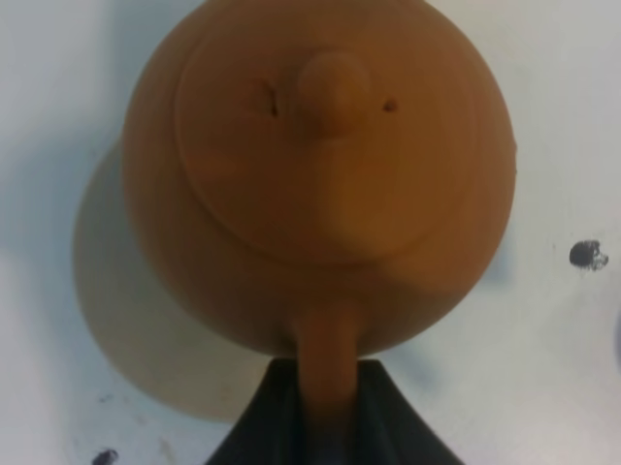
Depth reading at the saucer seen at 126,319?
About 199 mm.
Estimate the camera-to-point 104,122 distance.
About 202 mm.
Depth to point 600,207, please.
About 185 mm.
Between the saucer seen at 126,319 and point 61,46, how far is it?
About 96 mm.
